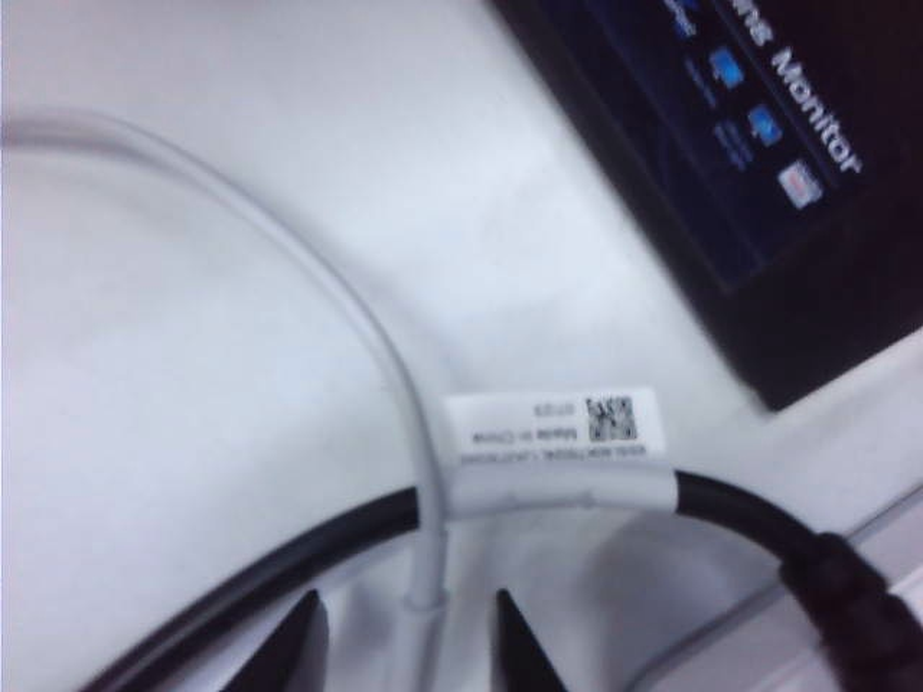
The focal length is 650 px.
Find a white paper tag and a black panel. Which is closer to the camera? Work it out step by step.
White paper tag: pixel (555, 427), depth ≈ 10.6 cm
Black panel: pixel (750, 173), depth ≈ 14.7 cm
Compare the depths: 10.6 < 14.7
Answer: white paper tag
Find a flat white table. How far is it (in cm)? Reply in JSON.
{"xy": [175, 477], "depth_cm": 11.4}
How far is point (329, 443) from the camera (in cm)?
12.0
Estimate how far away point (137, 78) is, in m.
0.125
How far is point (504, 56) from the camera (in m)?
0.143
